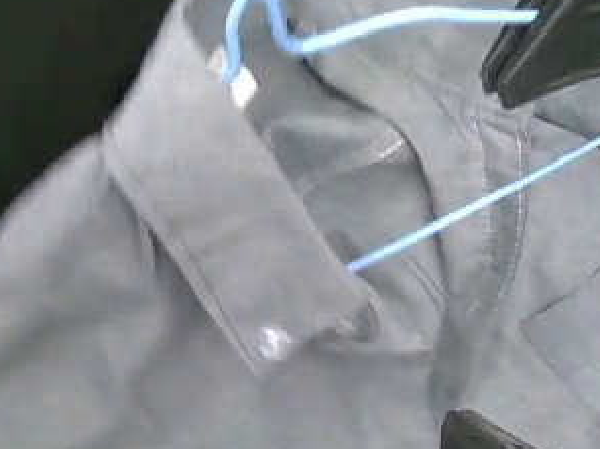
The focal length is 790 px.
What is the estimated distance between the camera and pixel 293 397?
1.228 ft

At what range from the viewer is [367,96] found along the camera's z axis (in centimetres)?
35.9

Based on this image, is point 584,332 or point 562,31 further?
point 584,332

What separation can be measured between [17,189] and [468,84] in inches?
8.26

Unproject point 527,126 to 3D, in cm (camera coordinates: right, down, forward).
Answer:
(10.4, -4.4, 37.7)

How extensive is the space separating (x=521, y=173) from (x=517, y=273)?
45mm

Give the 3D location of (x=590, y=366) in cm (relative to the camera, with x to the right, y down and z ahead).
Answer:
(13.4, 6.6, 36.9)

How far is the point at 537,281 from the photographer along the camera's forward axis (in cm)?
37.1

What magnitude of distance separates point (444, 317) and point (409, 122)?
90 millimetres

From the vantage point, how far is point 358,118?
0.365 m

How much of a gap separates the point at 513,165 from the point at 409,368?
0.106 meters

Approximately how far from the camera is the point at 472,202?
0.360m

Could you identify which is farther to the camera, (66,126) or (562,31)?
(66,126)

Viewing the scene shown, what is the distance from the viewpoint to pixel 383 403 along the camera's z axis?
0.380 m

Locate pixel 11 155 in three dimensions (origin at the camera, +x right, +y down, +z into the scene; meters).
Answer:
(-0.129, -0.031, 0.348)

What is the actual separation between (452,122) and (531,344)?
110 mm

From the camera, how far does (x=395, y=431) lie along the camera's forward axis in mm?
378

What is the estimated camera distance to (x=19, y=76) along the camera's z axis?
341mm

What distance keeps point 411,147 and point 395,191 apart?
2.1 centimetres

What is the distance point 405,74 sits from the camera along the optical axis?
358 mm
